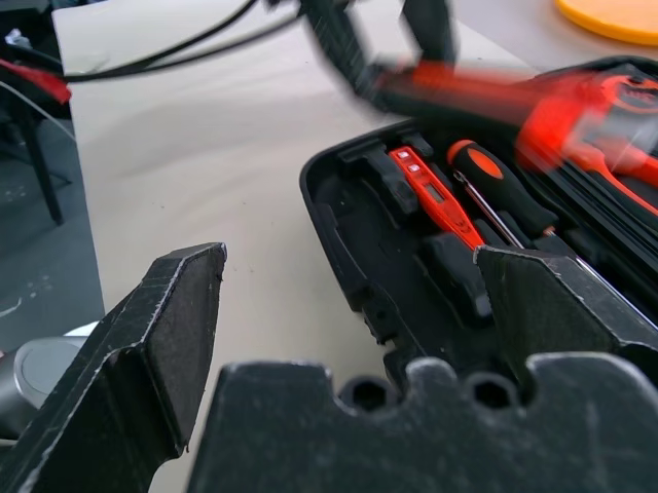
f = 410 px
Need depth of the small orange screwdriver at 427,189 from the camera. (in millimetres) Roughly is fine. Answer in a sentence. The camera is separated from the small orange screwdriver at 427,189 by 248 mm.
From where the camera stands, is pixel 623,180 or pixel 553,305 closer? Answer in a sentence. Of pixel 623,180 and pixel 553,305, the one in front from the camera's view is pixel 553,305.
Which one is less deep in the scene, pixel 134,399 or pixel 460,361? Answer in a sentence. In the comparison between pixel 134,399 and pixel 460,361, the closer to the camera is pixel 134,399.
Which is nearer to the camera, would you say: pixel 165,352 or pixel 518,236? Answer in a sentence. Out of pixel 165,352 and pixel 518,236, closest to the camera is pixel 165,352.
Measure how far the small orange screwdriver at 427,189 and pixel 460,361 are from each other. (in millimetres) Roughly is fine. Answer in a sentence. The actual distance between the small orange screwdriver at 427,189 and pixel 460,361 is close to 104 mm.
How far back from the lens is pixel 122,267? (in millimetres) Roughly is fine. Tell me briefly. Along the camera's viewing axis, pixel 122,267 is 257 mm out.
